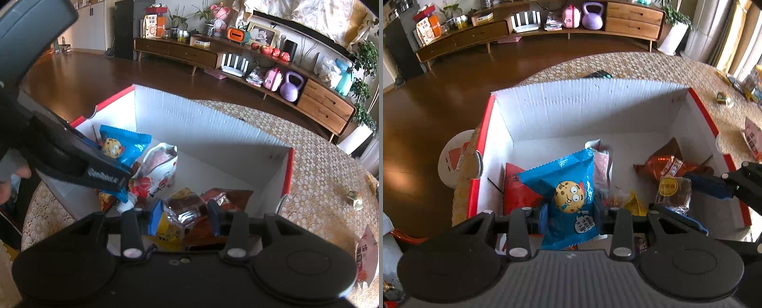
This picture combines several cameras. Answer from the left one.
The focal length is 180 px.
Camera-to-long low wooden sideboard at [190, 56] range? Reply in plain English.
That's 1.60 meters.
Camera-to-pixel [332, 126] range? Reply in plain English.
That's 1.15 meters.
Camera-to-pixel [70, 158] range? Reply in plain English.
That's 0.08 meters.
